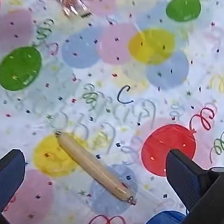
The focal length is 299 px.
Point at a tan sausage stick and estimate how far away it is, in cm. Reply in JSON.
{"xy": [95, 168], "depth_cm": 24.2}
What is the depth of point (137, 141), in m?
0.256
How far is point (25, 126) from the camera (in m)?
0.270
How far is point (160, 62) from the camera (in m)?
0.289
